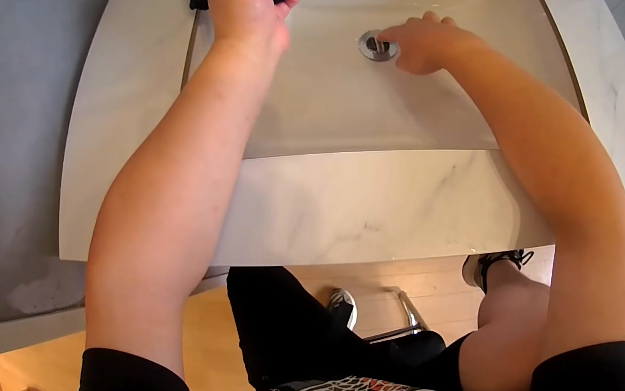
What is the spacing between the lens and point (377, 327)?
0.944 metres

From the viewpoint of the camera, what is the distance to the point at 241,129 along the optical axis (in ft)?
0.747

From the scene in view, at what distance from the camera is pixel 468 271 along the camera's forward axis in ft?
2.020

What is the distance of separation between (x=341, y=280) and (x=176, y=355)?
83.2 cm

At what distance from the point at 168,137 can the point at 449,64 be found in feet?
0.858

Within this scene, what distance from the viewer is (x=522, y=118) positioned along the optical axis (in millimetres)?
200

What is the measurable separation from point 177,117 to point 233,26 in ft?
0.266

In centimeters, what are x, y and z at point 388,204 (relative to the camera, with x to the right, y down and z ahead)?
(6.1, 0.7, 24.4)

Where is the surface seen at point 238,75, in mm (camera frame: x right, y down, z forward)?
(-56, -90, 215)

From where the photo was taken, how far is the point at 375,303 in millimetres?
959

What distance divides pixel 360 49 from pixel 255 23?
244 millimetres

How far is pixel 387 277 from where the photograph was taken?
3.206 ft

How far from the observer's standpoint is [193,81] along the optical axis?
0.696ft

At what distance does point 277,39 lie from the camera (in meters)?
0.237

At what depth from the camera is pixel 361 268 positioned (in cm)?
98.9

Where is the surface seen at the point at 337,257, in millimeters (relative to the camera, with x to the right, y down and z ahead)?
(19, 49, 243)
